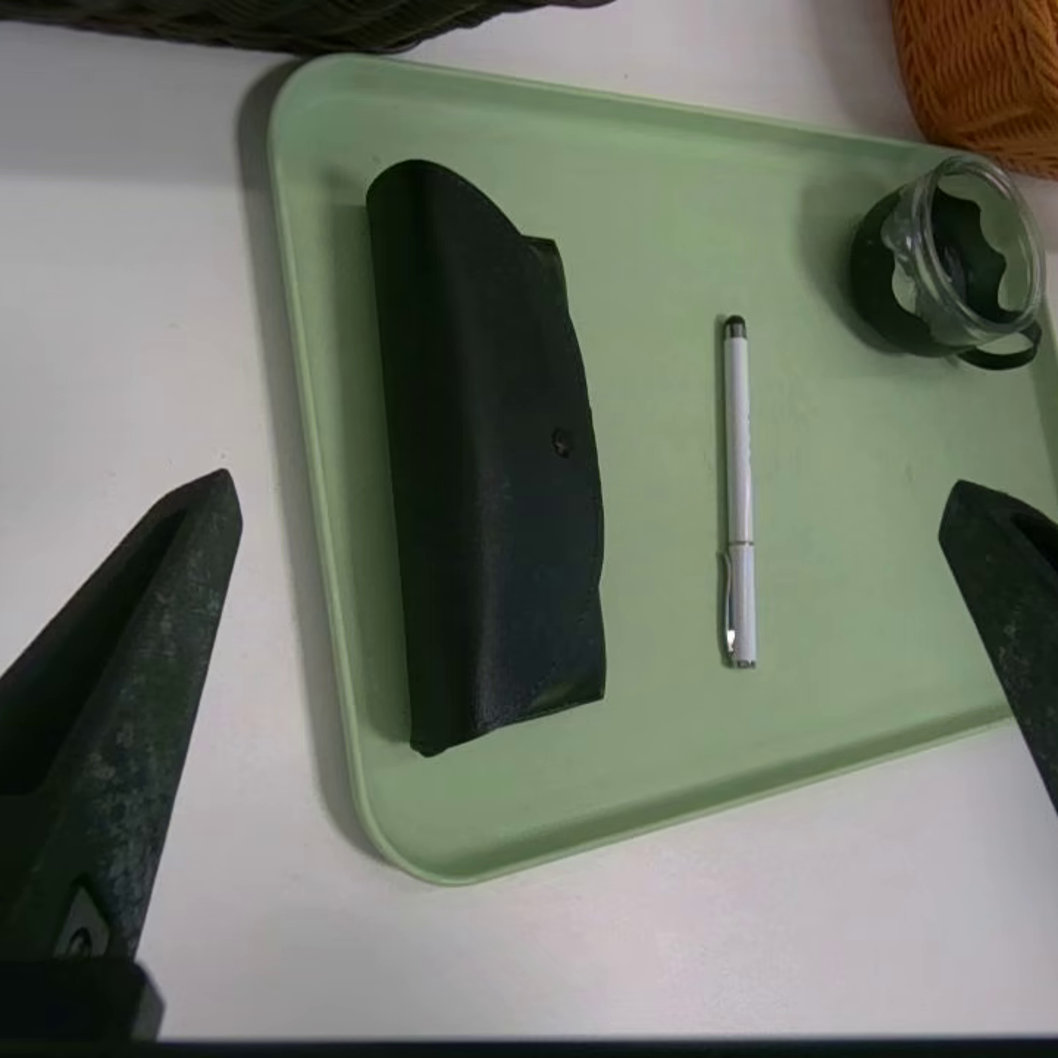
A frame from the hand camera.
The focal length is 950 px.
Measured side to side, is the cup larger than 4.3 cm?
yes

